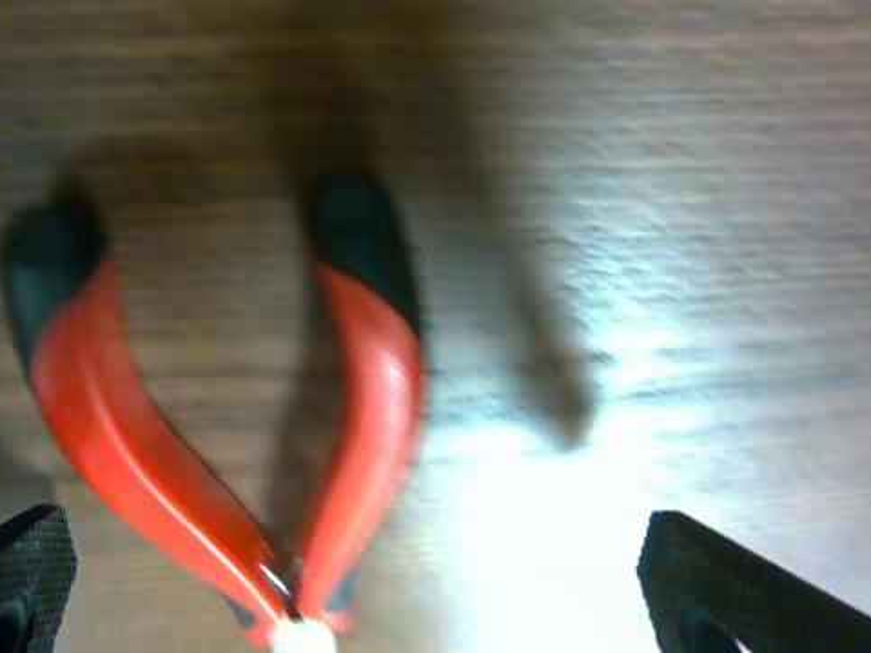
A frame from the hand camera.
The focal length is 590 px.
sideways move to the red pliers: 30 millimetres to the left
the red pliers above/below tool axis (wrist cam): 21 millimetres up
